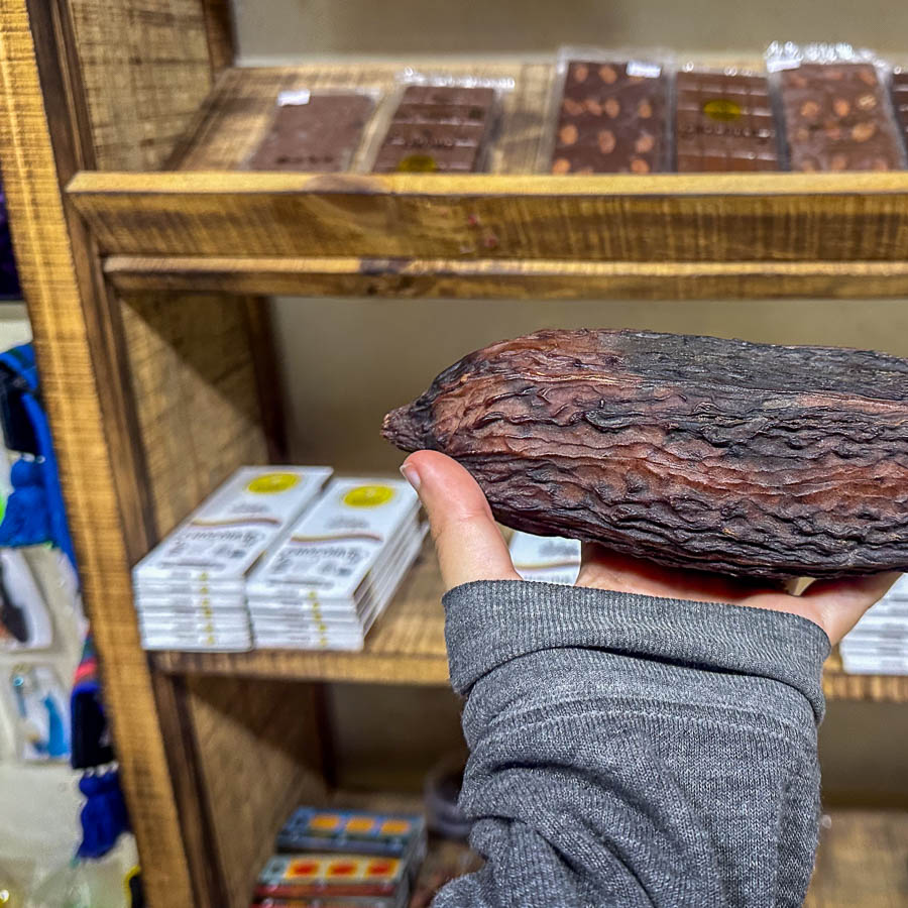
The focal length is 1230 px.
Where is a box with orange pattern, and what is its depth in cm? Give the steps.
Location: (355, 833)
Opposite edges: (280, 829), (424, 837)
Size in the image = sqrt((424 - 280)^2 + (837 - 829)^2) = 144 px
Physical size ≈ 6.8 cm
Depth = focal length * physical size / size in the image = 1230 * 6.8 / 144 = 58.1 cm
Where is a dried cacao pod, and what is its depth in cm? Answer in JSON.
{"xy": [736, 452], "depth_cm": 35.5}
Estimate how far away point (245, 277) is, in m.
0.428
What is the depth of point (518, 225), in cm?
40.5
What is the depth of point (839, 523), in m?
0.357
